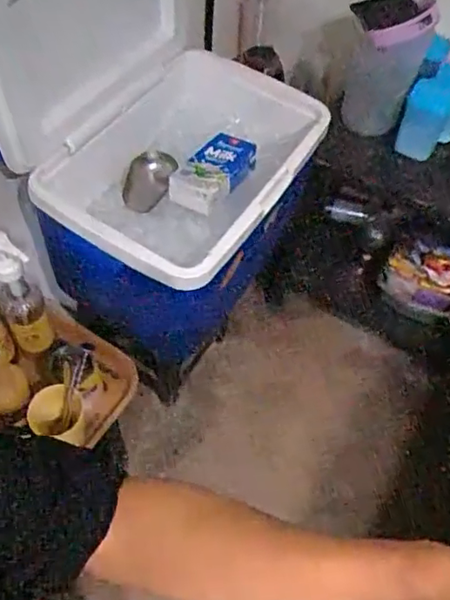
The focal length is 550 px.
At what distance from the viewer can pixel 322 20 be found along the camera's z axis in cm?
142.4

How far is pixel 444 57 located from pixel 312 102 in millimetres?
304

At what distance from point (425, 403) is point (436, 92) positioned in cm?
75.8

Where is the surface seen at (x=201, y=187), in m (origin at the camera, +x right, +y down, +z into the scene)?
(-0.043, -0.207, 1.006)

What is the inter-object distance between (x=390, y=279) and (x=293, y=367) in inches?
14.14

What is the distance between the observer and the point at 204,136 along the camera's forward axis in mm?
1133

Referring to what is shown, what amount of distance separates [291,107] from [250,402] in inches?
28.77

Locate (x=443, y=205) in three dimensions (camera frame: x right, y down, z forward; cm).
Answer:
(55.2, -23.9, 139.9)

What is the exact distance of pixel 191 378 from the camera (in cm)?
140.9

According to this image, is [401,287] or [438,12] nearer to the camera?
[438,12]

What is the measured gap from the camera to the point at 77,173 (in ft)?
3.134

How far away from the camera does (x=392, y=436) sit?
144.7cm

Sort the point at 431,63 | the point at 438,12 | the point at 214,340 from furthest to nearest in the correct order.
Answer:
the point at 214,340
the point at 431,63
the point at 438,12

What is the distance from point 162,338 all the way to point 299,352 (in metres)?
0.388

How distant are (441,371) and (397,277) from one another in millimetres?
270

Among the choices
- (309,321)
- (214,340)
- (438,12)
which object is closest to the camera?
(438,12)

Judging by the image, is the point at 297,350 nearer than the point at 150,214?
No

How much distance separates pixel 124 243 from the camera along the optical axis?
86.3cm

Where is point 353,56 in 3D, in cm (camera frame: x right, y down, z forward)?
(28.1, -53.0, 117.0)

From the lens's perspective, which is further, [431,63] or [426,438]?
[426,438]

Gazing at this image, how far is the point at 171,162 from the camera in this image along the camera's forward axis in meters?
1.102

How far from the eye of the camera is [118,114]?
3.255ft

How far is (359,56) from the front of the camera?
3.803 ft
